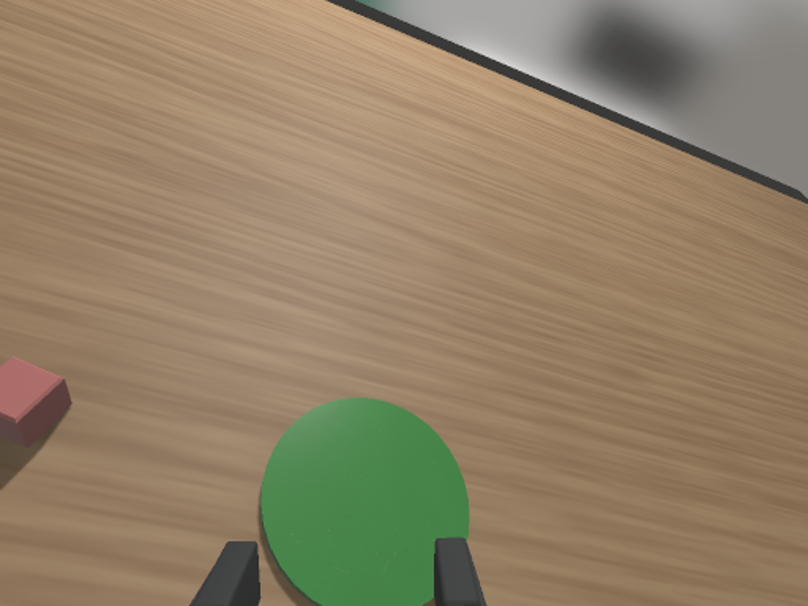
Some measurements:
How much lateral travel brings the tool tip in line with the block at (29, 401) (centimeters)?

12.0 centimeters to the left

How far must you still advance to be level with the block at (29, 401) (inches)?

2.9 inches

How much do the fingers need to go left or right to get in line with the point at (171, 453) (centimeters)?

8.2 centimeters to the left

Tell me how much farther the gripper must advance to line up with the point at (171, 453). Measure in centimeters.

9.2 centimeters

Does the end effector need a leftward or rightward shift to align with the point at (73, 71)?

Left

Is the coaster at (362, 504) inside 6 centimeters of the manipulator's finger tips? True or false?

False

